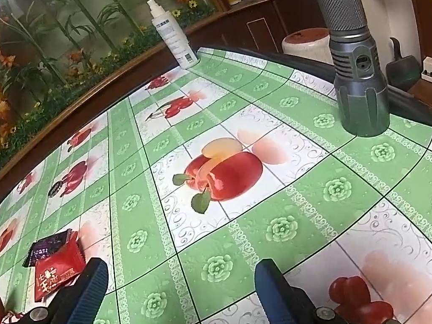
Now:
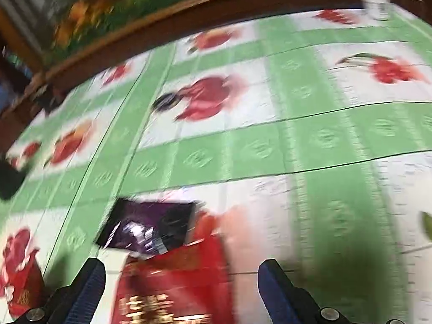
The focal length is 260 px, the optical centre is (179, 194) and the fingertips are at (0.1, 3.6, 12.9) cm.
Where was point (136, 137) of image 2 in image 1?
[41, 215]
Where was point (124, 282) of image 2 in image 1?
[36, 271]
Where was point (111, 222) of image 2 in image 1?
[30, 254]
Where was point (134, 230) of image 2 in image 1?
[39, 252]
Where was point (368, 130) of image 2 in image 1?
[152, 151]
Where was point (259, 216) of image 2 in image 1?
[95, 221]
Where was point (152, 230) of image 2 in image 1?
[47, 249]
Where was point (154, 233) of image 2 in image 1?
[48, 249]
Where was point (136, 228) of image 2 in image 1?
[40, 251]
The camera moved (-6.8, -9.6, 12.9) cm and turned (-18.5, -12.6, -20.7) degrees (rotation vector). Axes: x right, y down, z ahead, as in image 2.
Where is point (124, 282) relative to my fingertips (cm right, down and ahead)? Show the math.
In image 1: (36, 271)
Lens distortion: significant, but it mostly cancels in the depth
With the camera's turn undone = (36, 271) rotated by (18.5, 12.6, 20.7) degrees = (103, 144)
Parallax in y = 144 − 282 = -138 px
Pixels from centre = 144 − 194 = -50 px
Depth = (focal length × move down − pixels from centre × move ahead) / parallax = (260 × (-9.6) − (-50) × 12.9) / (-138) = (-2496 − (-645)) / (-138) = -1851 / (-138) = 13.4 cm
Right of the camera ≈ -3.0 cm
Down from the camera ≈ 4.9 cm
Offset = (right, down, depth) − fingertips = (-3.0, 4.9, 13.4) − (0.1, 3.6, 12.9) = (-3.1, 1.3, 0.5) cm
Between the fingers? maybe
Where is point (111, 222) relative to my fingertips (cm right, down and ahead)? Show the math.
In image 1: (30, 254)
Lens distortion: significant, but it mostly cancels in the depth
With the camera's turn undone = (30, 254) rotated by (18.5, 12.6, 20.7) degrees = (101, 127)
Parallax in y = 127 − 222 = -95 px
Pixels from centre = 127 − 194 = -67 px
Depth = (focal length × move down − pixels from centre × move ahead) / parallax = (260 × (-9.6) − (-67) × 12.9) / (-95) = (-2496 − (-864.3)) / (-95) = -1631.7 / (-95) = 17.2 cm
Right of the camera ≈ -4.7 cm
Down from the camera ≈ 1.9 cm
Offset = (right, down, depth) − fingertips = (-4.7, 1.9, 17.2) − (0.1, 3.6, 12.9) = (-4.8, -1.7, 4.3) cm
Between the fingers? no
